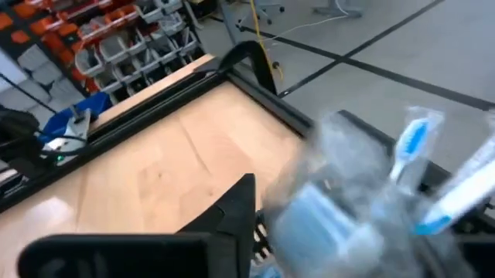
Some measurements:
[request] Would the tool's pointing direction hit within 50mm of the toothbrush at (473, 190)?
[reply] No.
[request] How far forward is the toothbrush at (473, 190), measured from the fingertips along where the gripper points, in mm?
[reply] 19mm.
